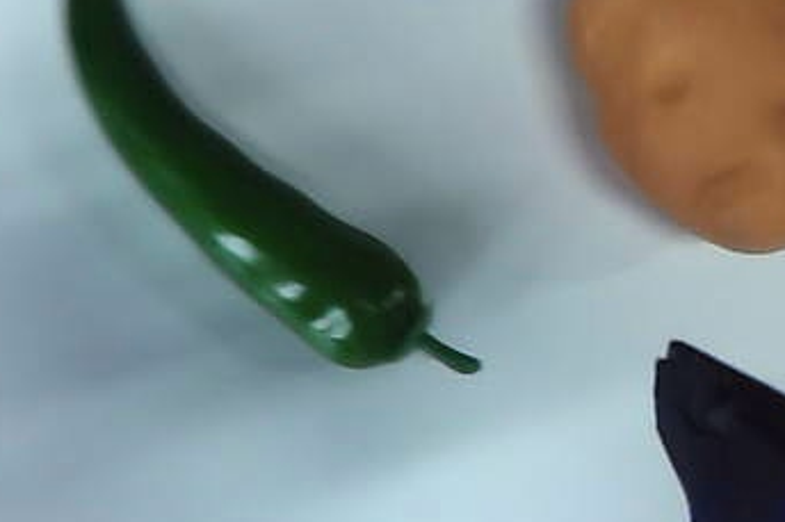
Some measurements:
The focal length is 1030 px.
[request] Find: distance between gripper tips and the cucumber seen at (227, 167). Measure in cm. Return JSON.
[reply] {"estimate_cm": 12.4}
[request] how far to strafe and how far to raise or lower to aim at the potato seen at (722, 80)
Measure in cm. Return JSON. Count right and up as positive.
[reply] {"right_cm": 9.5, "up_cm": 0.8}
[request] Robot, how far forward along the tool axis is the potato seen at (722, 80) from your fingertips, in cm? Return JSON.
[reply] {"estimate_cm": 11.7}
